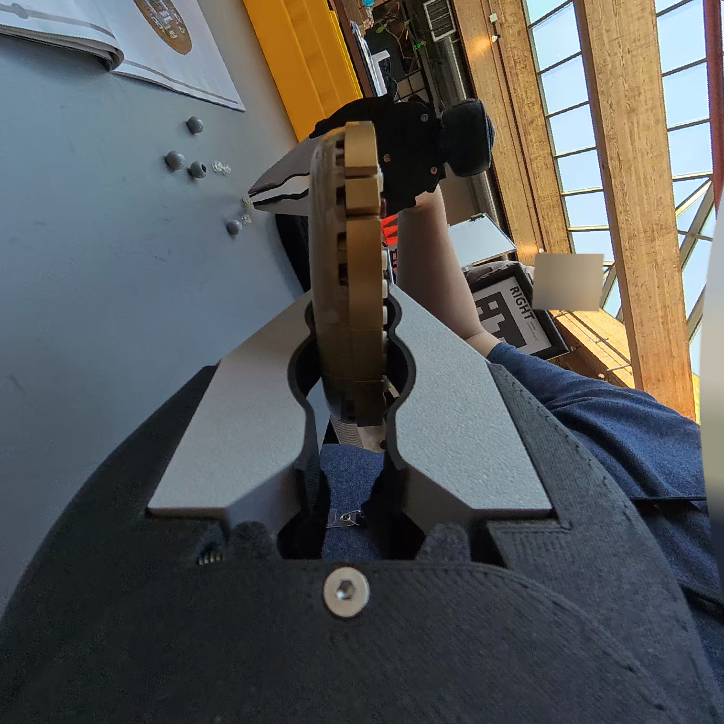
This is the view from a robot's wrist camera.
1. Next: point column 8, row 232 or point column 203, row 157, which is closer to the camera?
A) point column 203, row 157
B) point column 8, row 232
B
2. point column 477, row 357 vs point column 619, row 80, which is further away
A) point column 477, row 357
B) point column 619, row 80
B
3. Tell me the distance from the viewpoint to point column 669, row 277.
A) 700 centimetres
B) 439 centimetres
B
